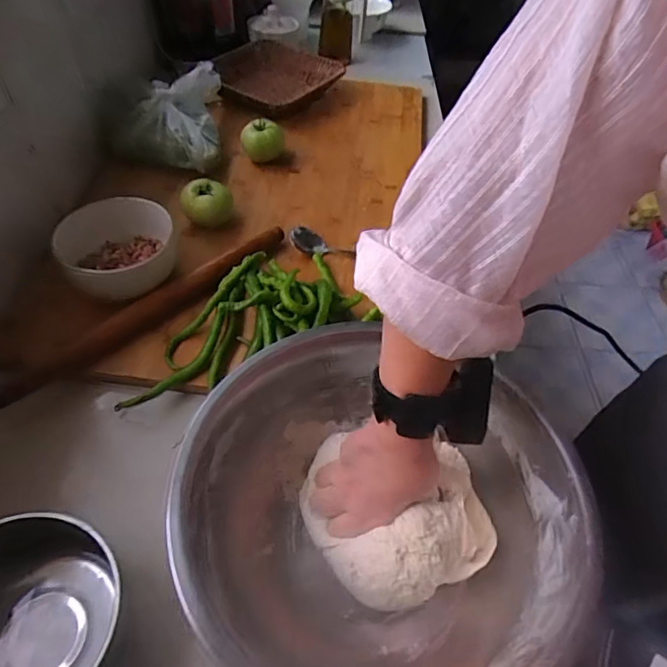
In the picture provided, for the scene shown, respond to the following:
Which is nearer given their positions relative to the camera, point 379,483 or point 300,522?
point 379,483

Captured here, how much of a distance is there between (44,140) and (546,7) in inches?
25.46

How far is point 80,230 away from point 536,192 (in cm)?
59.5

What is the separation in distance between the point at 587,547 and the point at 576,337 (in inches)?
8.19

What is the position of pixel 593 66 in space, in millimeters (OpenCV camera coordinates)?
(98, -101, 189)

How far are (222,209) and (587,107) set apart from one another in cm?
57.0

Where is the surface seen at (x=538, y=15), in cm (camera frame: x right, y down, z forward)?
(8.2, -12.8, 20.2)

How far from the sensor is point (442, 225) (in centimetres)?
26.7

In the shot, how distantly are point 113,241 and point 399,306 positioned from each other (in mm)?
504

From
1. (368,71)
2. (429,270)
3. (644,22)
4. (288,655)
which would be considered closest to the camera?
(644,22)

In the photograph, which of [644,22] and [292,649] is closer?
[644,22]

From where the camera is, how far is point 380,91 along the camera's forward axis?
1032 millimetres

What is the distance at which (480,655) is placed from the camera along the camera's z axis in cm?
40.8

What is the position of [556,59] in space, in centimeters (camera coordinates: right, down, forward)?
(8.7, -10.7, 19.6)

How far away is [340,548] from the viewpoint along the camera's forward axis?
42.8 centimetres

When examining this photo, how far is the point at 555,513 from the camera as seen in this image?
407 mm

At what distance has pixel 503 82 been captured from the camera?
8.56 inches

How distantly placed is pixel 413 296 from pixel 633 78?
14.4 centimetres

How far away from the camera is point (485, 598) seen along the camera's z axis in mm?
448

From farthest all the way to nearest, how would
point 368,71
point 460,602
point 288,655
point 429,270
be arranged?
point 368,71
point 460,602
point 288,655
point 429,270

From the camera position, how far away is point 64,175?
688 millimetres

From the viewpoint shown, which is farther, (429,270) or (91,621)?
(91,621)

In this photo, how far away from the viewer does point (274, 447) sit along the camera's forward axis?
1.632 ft
